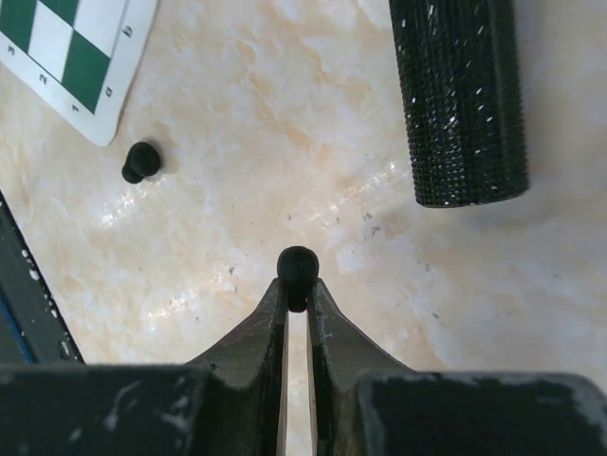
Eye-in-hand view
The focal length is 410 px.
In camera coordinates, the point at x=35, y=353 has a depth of 35 cm.
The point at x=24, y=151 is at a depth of 30 cm.
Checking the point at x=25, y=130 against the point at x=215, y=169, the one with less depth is the point at x=215, y=169.
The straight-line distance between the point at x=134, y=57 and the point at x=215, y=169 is 8 cm.
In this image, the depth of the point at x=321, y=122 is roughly 19 cm.
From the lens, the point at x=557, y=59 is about 14 cm away.
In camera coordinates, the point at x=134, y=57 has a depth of 23 cm.
